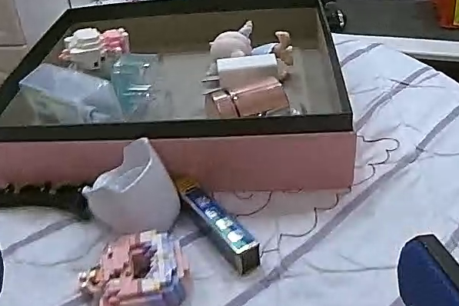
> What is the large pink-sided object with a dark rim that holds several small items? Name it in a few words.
An open box
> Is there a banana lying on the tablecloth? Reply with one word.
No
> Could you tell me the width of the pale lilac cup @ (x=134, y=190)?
Approximately 5.3 centimeters.
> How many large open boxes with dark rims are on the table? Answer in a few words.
One box
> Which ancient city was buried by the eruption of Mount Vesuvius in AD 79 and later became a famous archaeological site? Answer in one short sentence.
The city of Pompeii was buried by the eruption.
